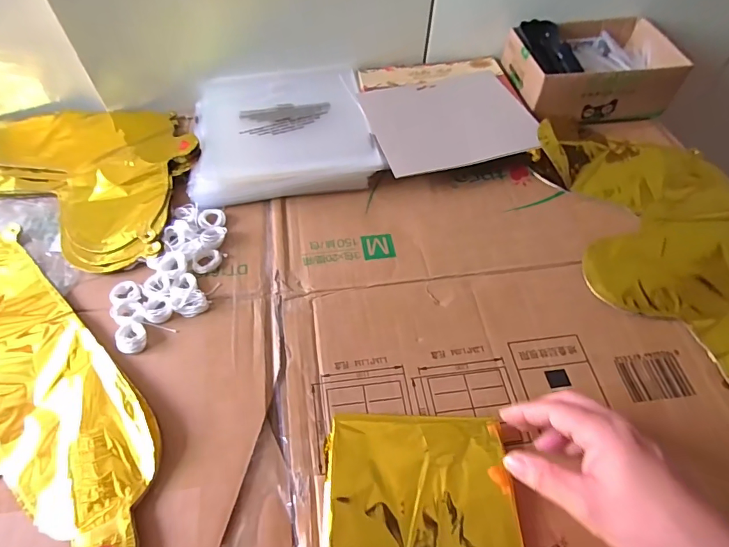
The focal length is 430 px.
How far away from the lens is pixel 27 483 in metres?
0.319

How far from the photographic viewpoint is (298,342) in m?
0.399

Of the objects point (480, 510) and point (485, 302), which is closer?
point (480, 510)

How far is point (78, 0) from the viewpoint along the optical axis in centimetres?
49.9

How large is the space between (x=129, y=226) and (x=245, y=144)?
16.7 centimetres

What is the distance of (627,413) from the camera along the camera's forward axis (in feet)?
1.243

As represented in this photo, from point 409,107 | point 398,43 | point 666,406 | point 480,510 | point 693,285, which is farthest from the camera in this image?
point 398,43

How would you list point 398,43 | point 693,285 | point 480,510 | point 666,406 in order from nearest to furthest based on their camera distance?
point 480,510 → point 666,406 → point 693,285 → point 398,43

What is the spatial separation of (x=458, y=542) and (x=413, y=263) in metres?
0.246

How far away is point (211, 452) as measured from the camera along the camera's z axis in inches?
13.57

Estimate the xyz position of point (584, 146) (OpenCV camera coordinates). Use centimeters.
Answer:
(26.4, -15.4, 54.4)

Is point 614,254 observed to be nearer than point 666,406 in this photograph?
No

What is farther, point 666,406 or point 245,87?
point 245,87

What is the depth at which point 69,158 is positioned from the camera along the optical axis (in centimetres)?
57.0

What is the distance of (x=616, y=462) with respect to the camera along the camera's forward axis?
0.265 metres

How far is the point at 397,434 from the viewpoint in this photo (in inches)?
13.68

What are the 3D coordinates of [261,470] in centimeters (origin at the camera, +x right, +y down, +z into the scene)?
(-8.4, 15.8, 34.1)

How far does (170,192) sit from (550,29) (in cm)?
53.8

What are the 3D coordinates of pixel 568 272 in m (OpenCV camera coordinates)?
(0.203, -0.001, 0.450)

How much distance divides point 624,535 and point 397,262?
10.96 inches

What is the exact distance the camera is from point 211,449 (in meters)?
0.346

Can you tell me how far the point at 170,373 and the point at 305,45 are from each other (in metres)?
0.523

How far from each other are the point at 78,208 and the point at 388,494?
45.6 centimetres
